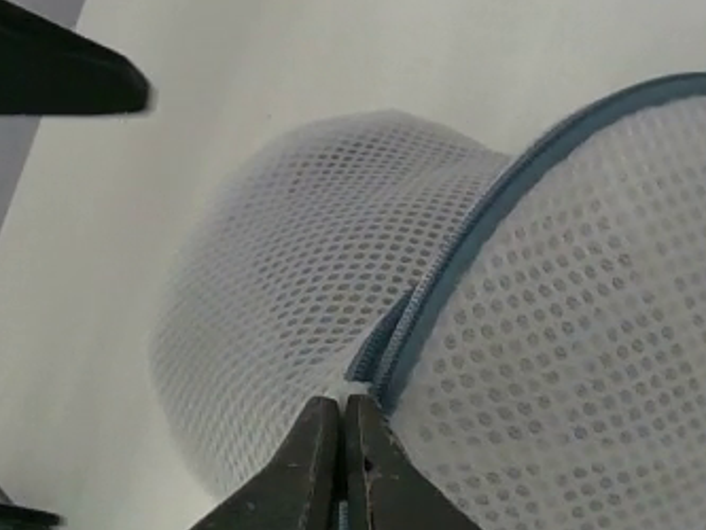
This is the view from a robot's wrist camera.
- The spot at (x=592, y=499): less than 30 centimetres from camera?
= yep
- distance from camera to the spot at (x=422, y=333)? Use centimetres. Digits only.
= 14.8
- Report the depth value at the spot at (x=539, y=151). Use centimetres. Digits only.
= 15.7
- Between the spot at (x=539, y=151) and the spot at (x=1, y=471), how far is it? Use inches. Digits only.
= 21.2
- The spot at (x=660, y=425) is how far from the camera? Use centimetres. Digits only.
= 16.7
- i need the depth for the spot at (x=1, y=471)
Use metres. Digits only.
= 0.582
